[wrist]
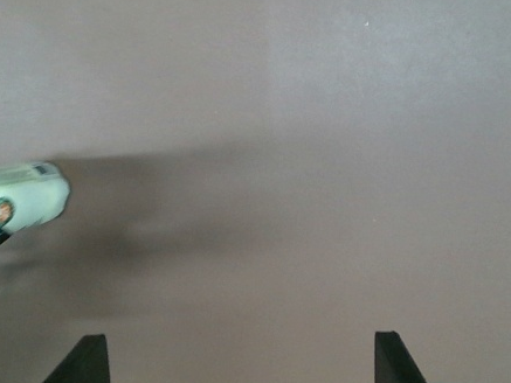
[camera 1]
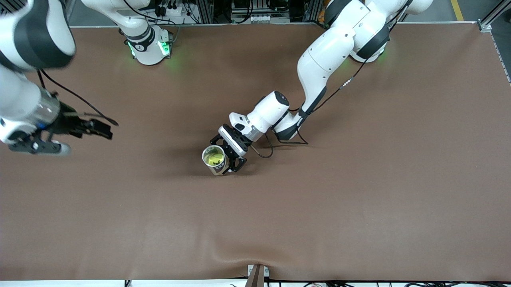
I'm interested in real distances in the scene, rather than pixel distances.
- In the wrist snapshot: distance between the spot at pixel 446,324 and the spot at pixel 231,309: 25.8 cm.
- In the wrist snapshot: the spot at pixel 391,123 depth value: 49.5 cm.
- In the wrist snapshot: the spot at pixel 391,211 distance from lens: 51.6 cm.
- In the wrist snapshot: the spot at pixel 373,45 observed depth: 48.0 cm.
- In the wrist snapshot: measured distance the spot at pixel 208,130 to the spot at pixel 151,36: 12.1 cm.
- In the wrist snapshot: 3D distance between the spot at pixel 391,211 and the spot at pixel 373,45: 18.7 cm.
